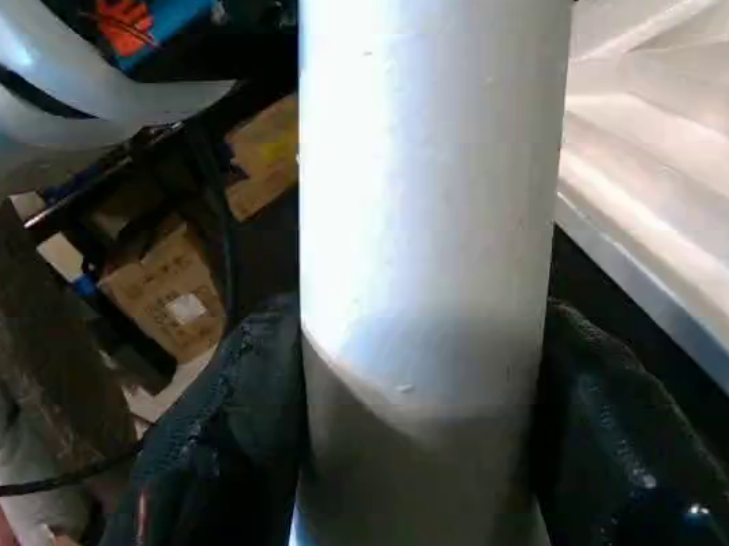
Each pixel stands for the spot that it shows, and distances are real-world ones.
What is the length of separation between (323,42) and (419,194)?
1.02 inches

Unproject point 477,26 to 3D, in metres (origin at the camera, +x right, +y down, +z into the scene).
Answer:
(0.014, -0.031, 0.068)

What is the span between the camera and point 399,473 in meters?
0.079

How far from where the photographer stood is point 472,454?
79mm

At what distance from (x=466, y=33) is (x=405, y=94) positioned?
1.1 centimetres

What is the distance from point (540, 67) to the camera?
0.072 meters

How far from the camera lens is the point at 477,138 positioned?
7.0 centimetres

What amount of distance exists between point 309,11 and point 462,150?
0.102 ft

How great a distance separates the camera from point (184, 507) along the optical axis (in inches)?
2.34

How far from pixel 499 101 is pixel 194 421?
56 mm

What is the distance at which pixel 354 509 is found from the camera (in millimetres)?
82

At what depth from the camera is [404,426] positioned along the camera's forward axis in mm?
77

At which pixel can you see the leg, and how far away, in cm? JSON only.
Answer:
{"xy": [428, 151], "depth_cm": 7.0}

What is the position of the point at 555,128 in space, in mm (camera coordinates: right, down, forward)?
(27, -21, 76)

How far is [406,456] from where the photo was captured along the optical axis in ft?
0.256
